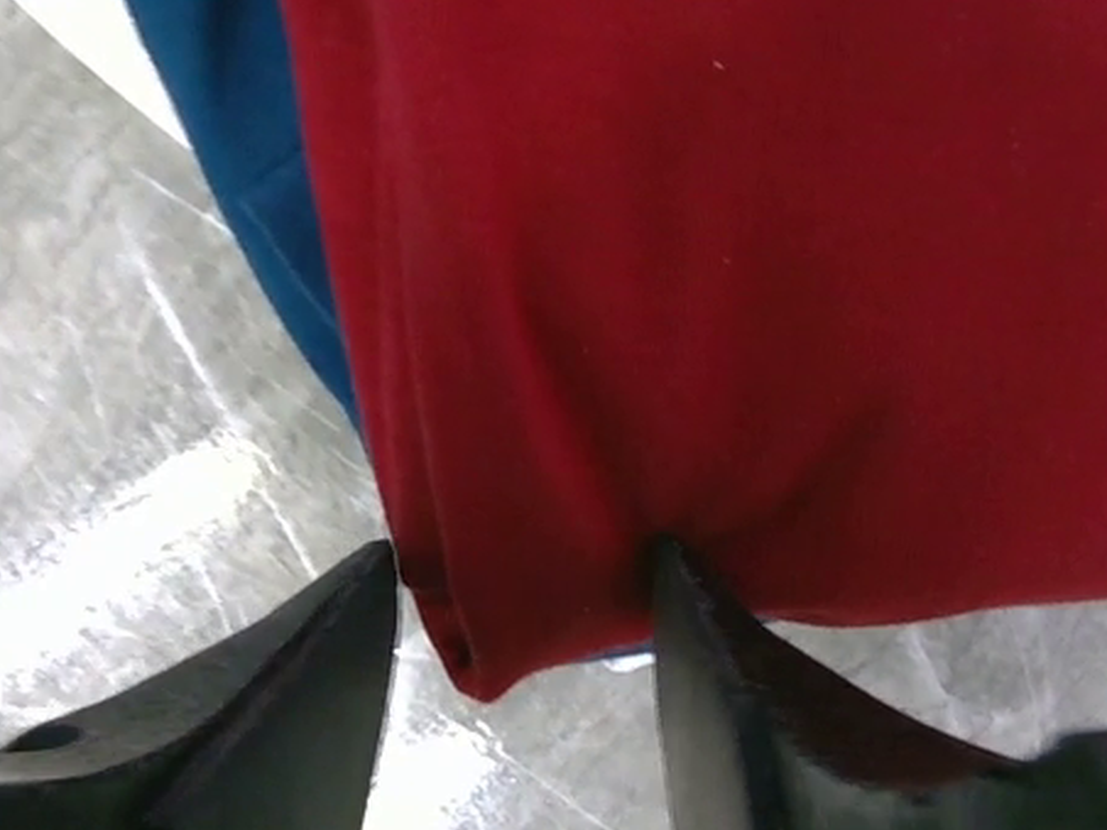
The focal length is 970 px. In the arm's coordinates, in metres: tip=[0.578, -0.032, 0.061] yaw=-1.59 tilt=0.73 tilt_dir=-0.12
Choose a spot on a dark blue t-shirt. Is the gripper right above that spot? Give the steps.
Dark blue t-shirt: pixel (221, 37)
Spot straight below the gripper: (521, 567)
Error right in the picture ≈ -0.044 m
Error up in the picture ≈ 0.079 m
Picture right, in the arm's axes = (cos(yaw), sin(yaw)) = (cos(-1.59), sin(-1.59)) = (-0.019, -1.000)
Picture up, in the arm's axes = (-sin(yaw), cos(yaw)) = (1.000, -0.019)
Move = error right × picture right + error up × picture up = -0.044 × (-0.019, -1.000) + 0.079 × (1.000, -0.019) = (0.080, 0.042) m
Target = tip + move = (0.578, -0.032) + (0.080, 0.042) = (0.658, 0.010) m
Distance to move = √(0.080² + 0.042²) = 0.090 m
Lined up (within 0.02 m)? 0.090 ≥ 0.02, so no
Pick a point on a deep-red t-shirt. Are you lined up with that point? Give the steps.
Deep-red t-shirt: pixel (806, 209)
Spot straight below the gripper: (521, 567)
Error right in the picture ≈ 0.035 m
Error up in the picture ≈ 0.053 m
Picture right, in the arm's axes = (cos(yaw), sin(yaw)) = (cos(-1.59), sin(-1.59)) = (-0.019, -1.000)
Picture up, in the arm's axes = (-sin(yaw), cos(yaw)) = (1.000, -0.019)
Move = error right × picture right + error up × picture up = 0.035 × (-0.019, -1.000) + 0.053 × (1.000, -0.019) = (0.052, -0.036) m
Target = tip + move = (0.578, -0.032) + (0.052, -0.036) = (0.630, -0.068) m
Distance to move = √(0.052² + (-0.036)²) = 0.063 m
Lined up (within 0.02 m)? 0.063 ≥ 0.02, so no
